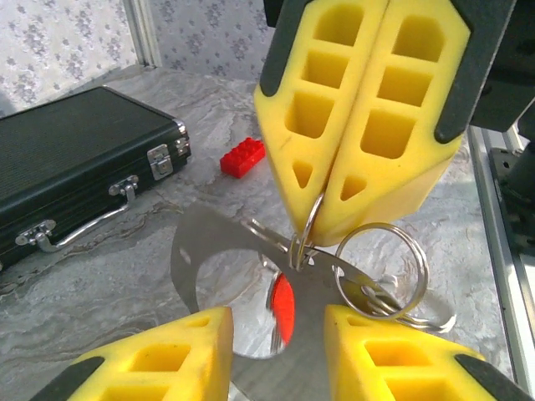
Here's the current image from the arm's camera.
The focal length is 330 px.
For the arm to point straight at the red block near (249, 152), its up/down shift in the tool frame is 2.3 inches down.
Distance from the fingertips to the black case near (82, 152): 13.5 inches.
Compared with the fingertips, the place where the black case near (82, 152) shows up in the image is higher.
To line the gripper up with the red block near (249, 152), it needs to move 1.4 inches left.
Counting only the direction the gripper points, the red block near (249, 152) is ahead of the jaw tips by 14.0 inches.
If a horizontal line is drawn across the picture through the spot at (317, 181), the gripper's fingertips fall below it.
